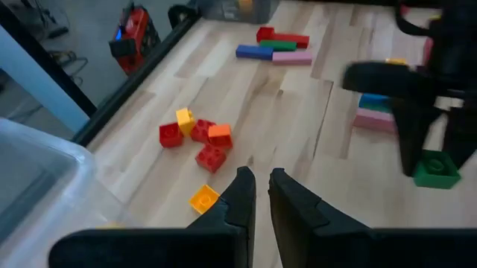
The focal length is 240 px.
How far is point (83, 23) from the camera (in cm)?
253.3
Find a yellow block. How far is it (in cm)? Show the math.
Location: (204, 198)
Edges: (195, 208), (212, 190)
Span in pixels = sqrt((212 - 195)^2 + (208 - 190)^2) = 25 px
True span: about 3.1 cm
Depth = focal length * true span / span in pixels = 240 * 3.1 / 25 = 29.8 cm
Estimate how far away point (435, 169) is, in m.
0.219
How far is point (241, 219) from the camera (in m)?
0.062
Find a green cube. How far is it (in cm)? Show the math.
Location: (436, 173)
Edges: (435, 188), (439, 151)
Span in pixels = sqrt((439 - 435)^2 + (188 - 151)^2) = 37 px
True span: about 3.4 cm
Depth = focal length * true span / span in pixels = 240 * 3.4 / 37 = 22.1 cm
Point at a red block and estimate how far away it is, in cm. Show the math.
Location: (211, 157)
Edges: (201, 150), (221, 164)
Span in pixels = sqrt((221 - 201)^2 + (164 - 150)^2) = 24 px
True span: about 3.6 cm
Depth = focal length * true span / span in pixels = 240 * 3.6 / 24 = 36.0 cm
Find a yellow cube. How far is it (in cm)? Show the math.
Location: (184, 115)
Edges: (182, 108), (189, 133)
Span in pixels = sqrt((189 - 182)^2 + (133 - 108)^2) = 26 px
True span: about 4.2 cm
Depth = focal length * true span / span in pixels = 240 * 4.2 / 26 = 38.8 cm
